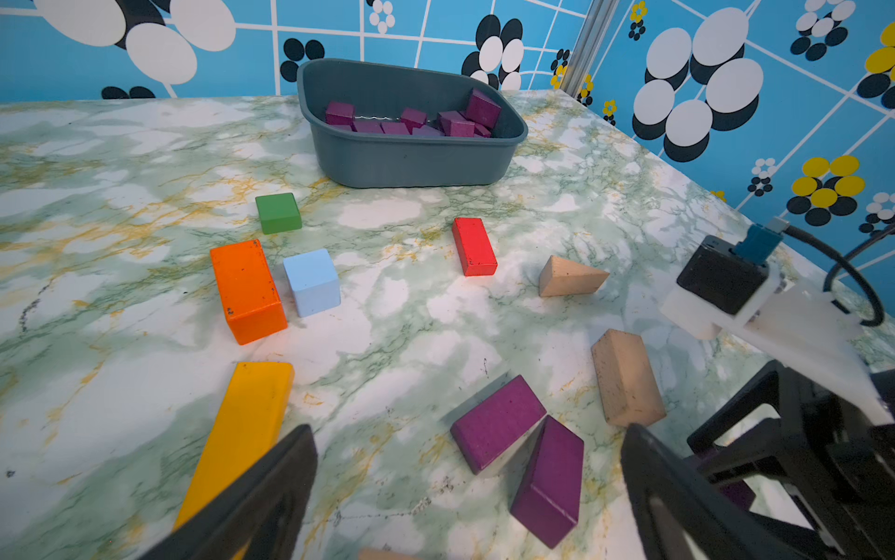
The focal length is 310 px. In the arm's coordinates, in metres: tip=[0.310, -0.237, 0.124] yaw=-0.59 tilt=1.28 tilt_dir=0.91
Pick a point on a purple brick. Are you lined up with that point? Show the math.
Purple brick: at (548, 496)
Where the gripper would land if it went straight down: (415, 514)
Offset right in the picture: about 0.069 m
Offset up in the picture: about 0.007 m
Picture right, in the arm's axes = (cos(yaw), sin(yaw)) = (cos(-0.59), sin(-0.59)) = (0.831, -0.556)
Picture up, in the arm's axes = (-sin(yaw), cos(yaw)) = (0.556, 0.831)
Move = offset right * picture right + offset up * picture up = 0.069 * (0.831, -0.556) + 0.007 * (0.556, 0.831) = (0.061, -0.033) m
Target = tip + move = (0.310, -0.237) + (0.061, -0.033) = (0.371, -0.270) m
Distance to move = sqrt(0.061^2 + (-0.033)^2) = 0.069 m
Lined up (within 0.02 m)? 0.069 >= 0.02, so no
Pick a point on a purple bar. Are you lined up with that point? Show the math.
Purple bar: at (489, 428)
Where the gripper would land if it went straight down: (415, 514)
Offset right in the picture: about 0.040 m
Offset up in the picture: about 0.040 m
Picture right, in the arm's axes = (cos(yaw), sin(yaw)) = (cos(-0.59), sin(-0.59)) = (0.831, -0.556)
Picture up, in the arm's axes = (-sin(yaw), cos(yaw)) = (0.556, 0.831)
Move = offset right * picture right + offset up * picture up = 0.040 * (0.831, -0.556) + 0.040 * (0.556, 0.831) = (0.055, 0.011) m
Target = tip + move = (0.310, -0.237) + (0.055, 0.011) = (0.365, -0.226) m
Distance to move = sqrt(0.055^2 + 0.011^2) = 0.056 m
Lined up (within 0.02 m)? 0.056 >= 0.02, so no
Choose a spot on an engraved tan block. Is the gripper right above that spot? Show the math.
Engraved tan block: at (629, 389)
Where the gripper would land if it went straight down: (415, 514)
Offset right in the picture: about 0.140 m
Offset up in the picture: about 0.066 m
Picture right, in the arm's axes = (cos(yaw), sin(yaw)) = (cos(-0.59), sin(-0.59)) = (0.831, -0.556)
Picture up, in the arm's axes = (-sin(yaw), cos(yaw)) = (0.556, 0.831)
Move = offset right * picture right + offset up * picture up = 0.140 * (0.831, -0.556) + 0.066 * (0.556, 0.831) = (0.153, -0.023) m
Target = tip + move = (0.310, -0.237) + (0.153, -0.023) = (0.463, -0.260) m
Distance to move = sqrt(0.153^2 + (-0.023)^2) = 0.155 m
Lined up (within 0.02 m)? 0.155 >= 0.02, so no
